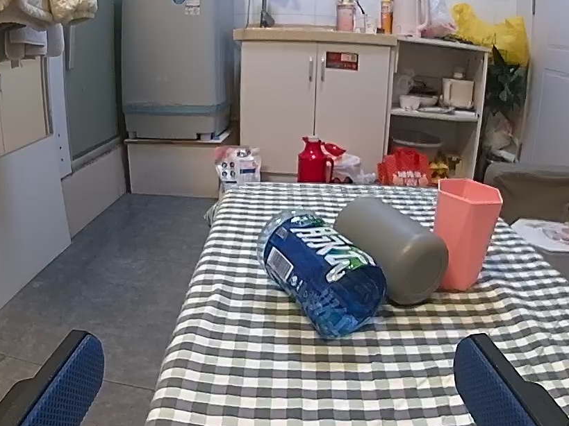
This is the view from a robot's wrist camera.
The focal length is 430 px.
Is the blue labelled bottle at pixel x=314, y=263 thinner than 10 cm across?
yes
Keeping the grey cylinder where it is, which way must the blue labelled bottle be moved to reach it, right or left?
right
